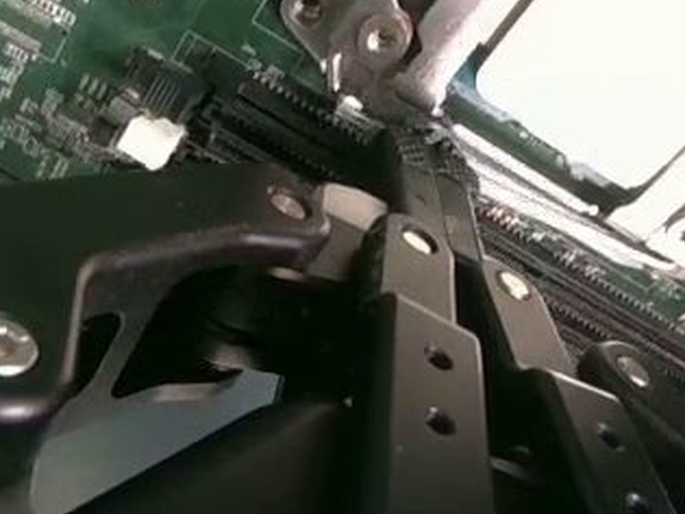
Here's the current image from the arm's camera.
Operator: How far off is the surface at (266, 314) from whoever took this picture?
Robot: about 0.111 m
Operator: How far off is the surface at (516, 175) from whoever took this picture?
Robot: about 0.161 m
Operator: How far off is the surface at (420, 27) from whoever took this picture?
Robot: about 0.139 m
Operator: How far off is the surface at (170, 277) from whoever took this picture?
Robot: about 0.096 m
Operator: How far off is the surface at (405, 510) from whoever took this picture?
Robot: about 0.070 m
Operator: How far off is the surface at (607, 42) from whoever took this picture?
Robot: about 0.139 m
